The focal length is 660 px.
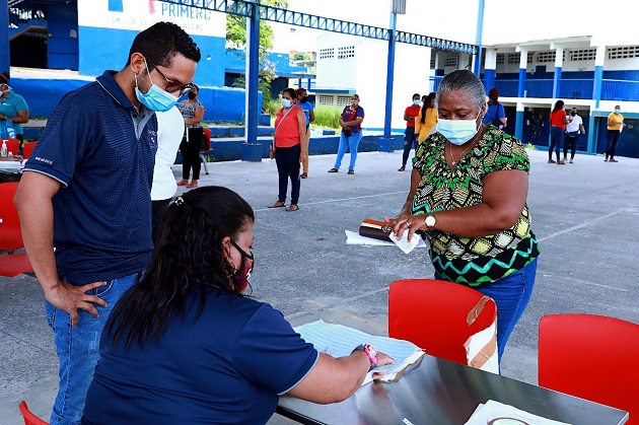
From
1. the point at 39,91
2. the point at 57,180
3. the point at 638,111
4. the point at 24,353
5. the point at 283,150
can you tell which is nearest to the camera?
the point at 57,180

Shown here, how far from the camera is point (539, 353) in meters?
2.50

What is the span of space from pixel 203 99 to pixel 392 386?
1965 centimetres

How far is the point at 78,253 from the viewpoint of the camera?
219 centimetres

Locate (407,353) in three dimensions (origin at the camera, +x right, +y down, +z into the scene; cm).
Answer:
(30, 48, 224)

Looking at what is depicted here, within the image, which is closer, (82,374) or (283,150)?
(82,374)

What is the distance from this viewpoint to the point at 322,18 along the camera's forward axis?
17.1 metres

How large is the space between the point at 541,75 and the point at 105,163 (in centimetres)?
3323

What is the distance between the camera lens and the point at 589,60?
30.6 metres

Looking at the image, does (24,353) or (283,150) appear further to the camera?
(283,150)

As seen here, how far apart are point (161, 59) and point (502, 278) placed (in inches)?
61.1

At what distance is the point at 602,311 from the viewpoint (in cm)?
520

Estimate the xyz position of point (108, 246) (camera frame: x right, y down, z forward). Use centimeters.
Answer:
(-71, 12, 222)

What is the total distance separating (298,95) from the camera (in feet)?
31.6

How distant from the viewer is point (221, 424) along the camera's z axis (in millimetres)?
1608

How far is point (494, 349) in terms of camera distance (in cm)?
243

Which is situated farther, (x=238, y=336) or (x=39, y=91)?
(x=39, y=91)

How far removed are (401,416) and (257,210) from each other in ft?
23.1

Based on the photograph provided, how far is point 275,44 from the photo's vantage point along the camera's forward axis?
152ft

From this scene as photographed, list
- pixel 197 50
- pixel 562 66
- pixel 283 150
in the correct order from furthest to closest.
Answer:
pixel 562 66
pixel 283 150
pixel 197 50

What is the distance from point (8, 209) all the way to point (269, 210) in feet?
14.4

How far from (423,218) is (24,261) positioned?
292 centimetres

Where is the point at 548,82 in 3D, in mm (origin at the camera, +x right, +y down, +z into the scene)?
(10395, -5901, 30094)
